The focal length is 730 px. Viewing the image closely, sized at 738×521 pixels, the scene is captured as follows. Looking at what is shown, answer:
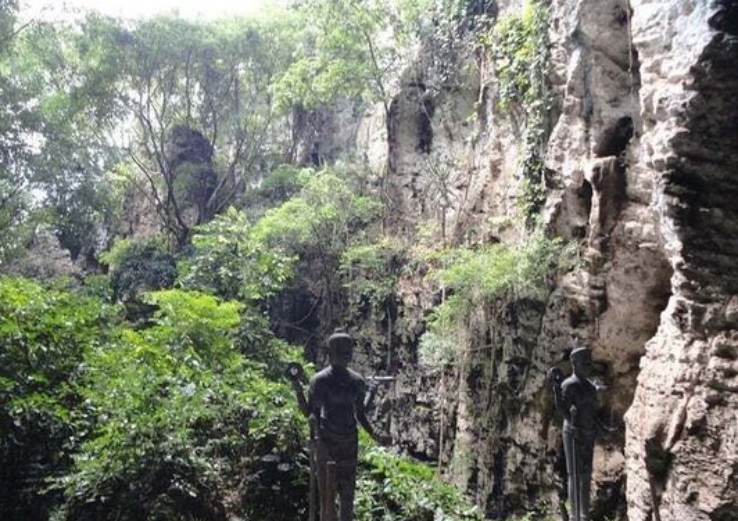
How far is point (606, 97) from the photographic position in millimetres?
9475

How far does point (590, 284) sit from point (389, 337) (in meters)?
7.33

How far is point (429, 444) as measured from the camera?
1471 cm

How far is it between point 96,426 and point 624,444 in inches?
236

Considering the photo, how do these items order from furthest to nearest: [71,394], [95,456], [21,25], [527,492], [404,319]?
[21,25], [404,319], [527,492], [71,394], [95,456]

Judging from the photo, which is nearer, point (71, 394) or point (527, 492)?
point (71, 394)

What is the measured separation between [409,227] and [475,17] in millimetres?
4804

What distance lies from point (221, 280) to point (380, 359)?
3965 millimetres

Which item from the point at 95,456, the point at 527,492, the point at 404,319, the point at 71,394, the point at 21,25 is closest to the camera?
the point at 95,456

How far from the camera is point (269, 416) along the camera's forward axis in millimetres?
6976

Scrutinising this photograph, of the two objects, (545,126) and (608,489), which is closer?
(608,489)

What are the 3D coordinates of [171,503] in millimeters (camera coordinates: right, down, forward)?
(-1666, 2040, 6243)

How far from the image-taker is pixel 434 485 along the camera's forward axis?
7641 mm

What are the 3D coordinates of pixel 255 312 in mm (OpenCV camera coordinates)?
(-2267, 1030, 14648)

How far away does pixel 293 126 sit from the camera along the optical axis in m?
22.0

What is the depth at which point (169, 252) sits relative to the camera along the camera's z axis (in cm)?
1927

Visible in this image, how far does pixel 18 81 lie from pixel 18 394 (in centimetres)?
1610

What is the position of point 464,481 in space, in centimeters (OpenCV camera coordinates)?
(148, 344, 1166)

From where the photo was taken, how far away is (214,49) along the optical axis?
19.9 metres

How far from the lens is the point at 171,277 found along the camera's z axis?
18365 millimetres

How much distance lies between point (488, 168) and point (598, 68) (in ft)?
12.4

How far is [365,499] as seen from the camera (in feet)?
22.5

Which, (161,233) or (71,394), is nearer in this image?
(71,394)
